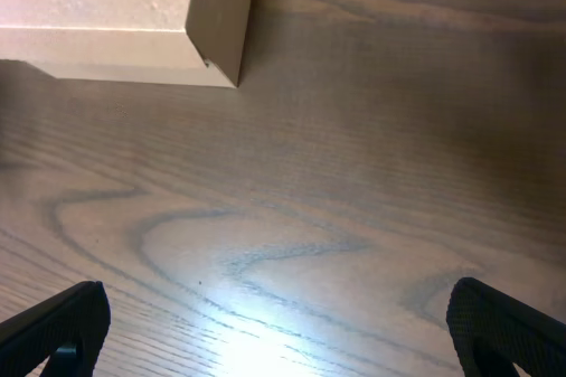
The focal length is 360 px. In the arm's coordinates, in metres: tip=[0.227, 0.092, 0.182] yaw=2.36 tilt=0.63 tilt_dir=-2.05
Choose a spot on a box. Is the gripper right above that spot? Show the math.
Box: pixel (134, 28)
Where the gripper would land: (327, 260)
Gap right in the image: about -0.107 m
Gap up in the image: about 0.143 m
Image right, in the arm's axes = (cos(yaw), sin(yaw)) = (cos(2.36), sin(2.36)) = (-0.710, 0.704)
Image up, in the arm's axes = (-sin(yaw), cos(yaw)) = (-0.704, -0.710)
Move = gap right * image right + gap up * image up = -0.107 * (-0.710, 0.704) + 0.143 * (-0.704, -0.710) = (-0.025, -0.177) m
Target = tip + move = (0.227, 0.092) + (-0.025, -0.177) = (0.202, -0.085) m
Distance to move = sqrt((-0.025)^2 + (-0.177)^2) = 0.179 m
Lined up (within 0.02 m)? 0.179 >= 0.02, so no
